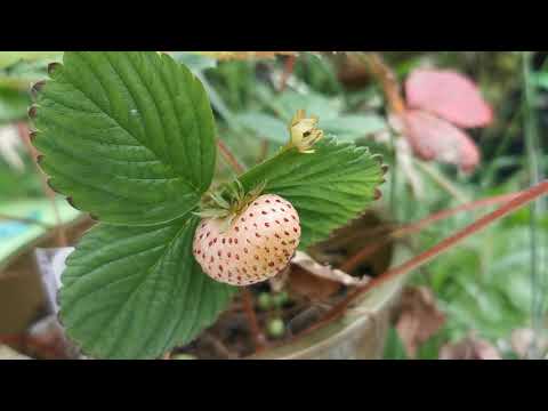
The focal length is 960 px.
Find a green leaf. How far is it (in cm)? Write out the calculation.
Pixel: (126, 136)
Edge pixels: (50, 74), (201, 193)
Span in the image = sqrt((201 - 50)**2 + (193 - 74)**2) = 192 px
Physical span ~ 4.9 cm
Depth = focal length * physical span / span in the image = 960 * 4.9 / 192 = 24.5 cm
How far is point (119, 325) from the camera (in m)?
0.261
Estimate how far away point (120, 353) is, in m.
0.262
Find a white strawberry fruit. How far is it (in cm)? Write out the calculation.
Pixel: (249, 242)
Edge pixels: (200, 264), (298, 219)
Span in the image = sqrt((298 - 200)**2 + (264 - 219)**2) = 108 px
Physical span ~ 2.6 cm
Depth = focal length * physical span / span in the image = 960 * 2.6 / 108 = 23.1 cm
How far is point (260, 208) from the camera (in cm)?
23.6
